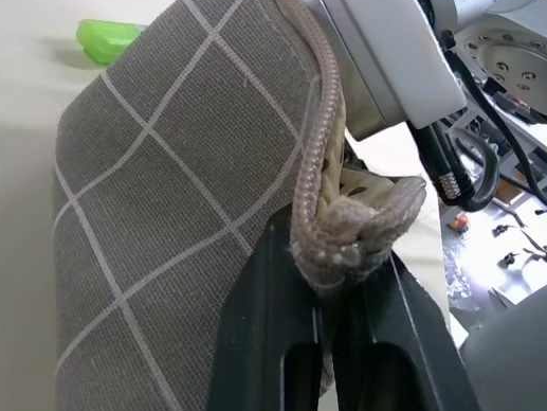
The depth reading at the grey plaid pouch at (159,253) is 107 mm.
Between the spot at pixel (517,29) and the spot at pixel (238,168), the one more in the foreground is the spot at pixel (238,168).
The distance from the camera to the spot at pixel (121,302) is 104 mm.
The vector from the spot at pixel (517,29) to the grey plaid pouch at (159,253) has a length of 178 mm.
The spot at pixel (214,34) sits 114 mm from the camera.
